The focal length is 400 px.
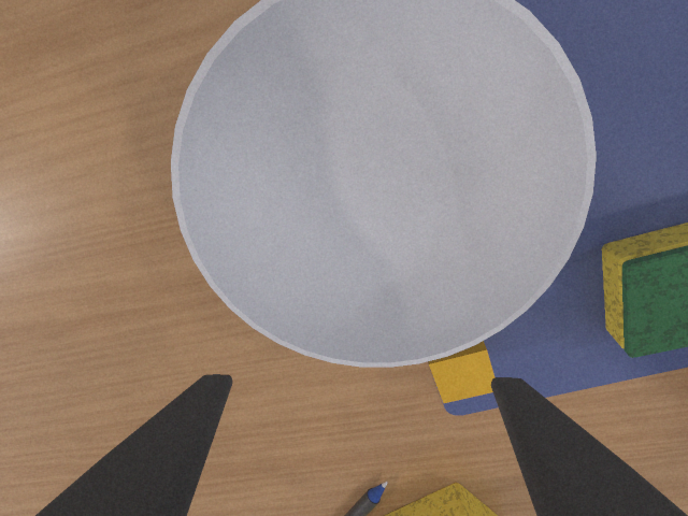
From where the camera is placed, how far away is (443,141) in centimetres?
18.7

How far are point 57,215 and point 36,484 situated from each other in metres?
0.27

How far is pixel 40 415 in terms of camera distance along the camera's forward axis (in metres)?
0.30

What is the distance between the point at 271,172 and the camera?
19.4 centimetres

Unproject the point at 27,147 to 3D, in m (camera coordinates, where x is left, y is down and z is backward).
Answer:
(0.160, -0.056, -0.203)

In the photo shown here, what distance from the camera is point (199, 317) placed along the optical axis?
249 millimetres

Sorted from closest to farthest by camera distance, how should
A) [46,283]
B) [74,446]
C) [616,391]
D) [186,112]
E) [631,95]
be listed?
[186,112]
[631,95]
[46,283]
[616,391]
[74,446]

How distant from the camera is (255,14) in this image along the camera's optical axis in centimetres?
13.1

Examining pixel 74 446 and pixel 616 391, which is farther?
pixel 74 446

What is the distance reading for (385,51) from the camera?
16.4 cm

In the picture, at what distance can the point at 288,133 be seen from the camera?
0.614 feet

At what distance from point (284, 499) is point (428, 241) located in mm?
262

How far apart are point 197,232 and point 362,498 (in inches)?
10.26

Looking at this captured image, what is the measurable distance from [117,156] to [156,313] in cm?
9.7

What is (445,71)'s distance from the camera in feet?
0.55

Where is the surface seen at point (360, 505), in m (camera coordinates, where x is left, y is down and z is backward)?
(-0.013, 0.197, -0.319)
